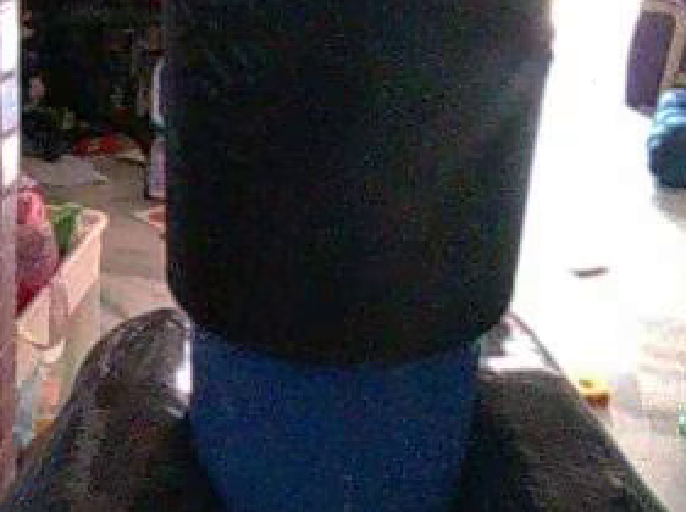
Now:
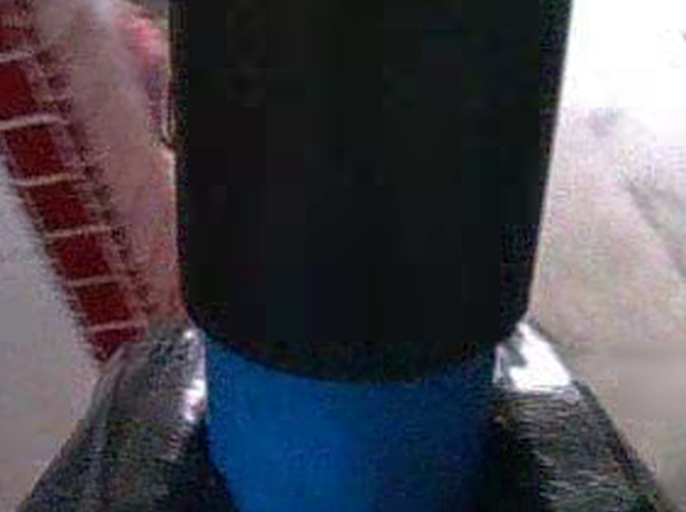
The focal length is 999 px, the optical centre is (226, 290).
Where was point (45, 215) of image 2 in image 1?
out of view
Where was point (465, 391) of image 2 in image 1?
on the gripper
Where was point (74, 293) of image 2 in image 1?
out of view
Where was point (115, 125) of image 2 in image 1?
out of view
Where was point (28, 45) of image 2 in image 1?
out of view
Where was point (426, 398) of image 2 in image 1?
on the gripper
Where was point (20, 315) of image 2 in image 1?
out of view
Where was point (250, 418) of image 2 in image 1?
on the gripper
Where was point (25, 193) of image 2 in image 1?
out of view
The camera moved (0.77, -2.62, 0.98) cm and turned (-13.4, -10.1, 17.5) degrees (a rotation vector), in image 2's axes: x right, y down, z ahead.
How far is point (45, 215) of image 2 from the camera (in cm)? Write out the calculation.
Same point in image 1: out of view, so can't triangulate
Depth ≈ 72.9 cm
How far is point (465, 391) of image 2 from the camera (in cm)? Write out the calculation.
Same point in image 1: it moves with the camera, so can't triangulate
Depth ≈ 6.3 cm
